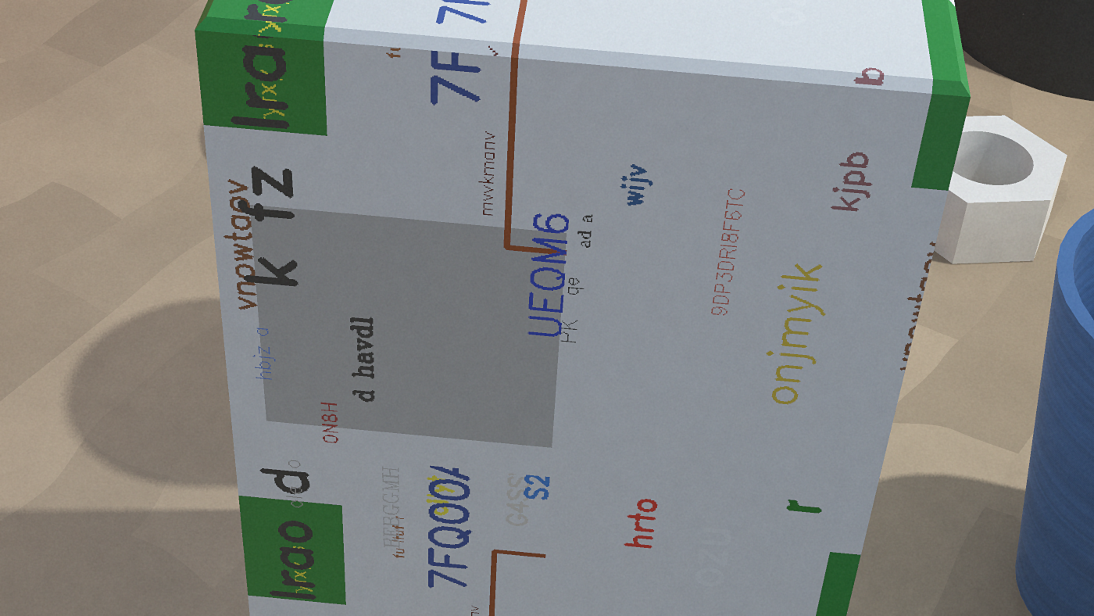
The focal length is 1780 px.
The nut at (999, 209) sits 45.9cm from the camera.
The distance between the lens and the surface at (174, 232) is 46.5cm.
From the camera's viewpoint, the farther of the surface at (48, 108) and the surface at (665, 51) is the surface at (48, 108).
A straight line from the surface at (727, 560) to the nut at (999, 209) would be 31.0cm long.
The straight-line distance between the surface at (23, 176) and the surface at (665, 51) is 37.6cm.
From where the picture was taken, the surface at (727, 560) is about 17.0cm away.
